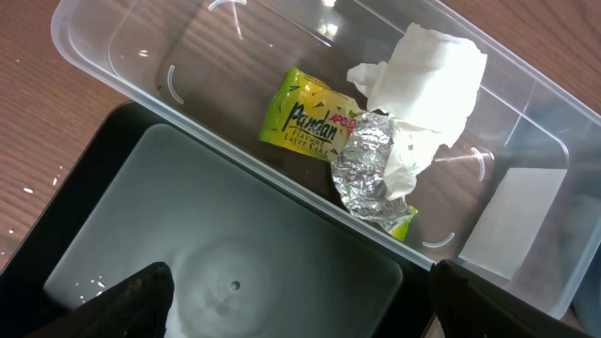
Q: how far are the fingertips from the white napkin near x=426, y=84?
approx 157 millimetres
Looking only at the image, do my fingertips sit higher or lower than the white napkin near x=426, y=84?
lower
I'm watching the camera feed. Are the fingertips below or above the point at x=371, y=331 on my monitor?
above
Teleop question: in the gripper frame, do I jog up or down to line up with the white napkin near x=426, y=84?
up
